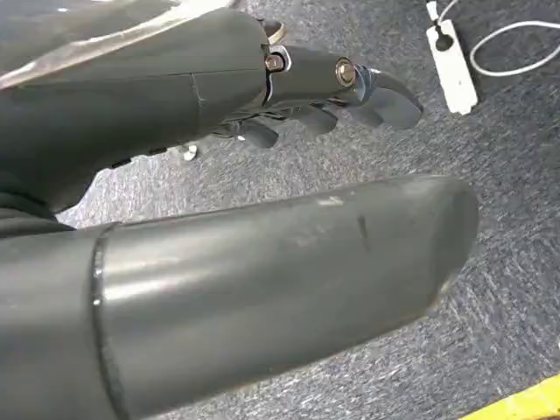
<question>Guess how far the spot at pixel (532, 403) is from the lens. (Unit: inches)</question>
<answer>18.4</answer>
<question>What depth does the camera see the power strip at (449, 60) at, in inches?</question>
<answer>29.3</answer>
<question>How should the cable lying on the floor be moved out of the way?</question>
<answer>Lift it gently without yanking</answer>
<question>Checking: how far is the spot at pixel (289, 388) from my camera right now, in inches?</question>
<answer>26.4</answer>
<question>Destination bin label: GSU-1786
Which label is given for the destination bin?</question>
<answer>GSU-1786</answer>
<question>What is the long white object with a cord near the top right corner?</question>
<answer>It is a power strip with something plugged into it.</answer>
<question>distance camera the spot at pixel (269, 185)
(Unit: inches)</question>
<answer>36.3</answer>
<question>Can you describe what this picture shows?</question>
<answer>A dark robotic hand with its thumb in the foreground is held above a grey carpeted floor, with a white power strip and cable at the top right and something yellow at the bottom right corner.</answer>
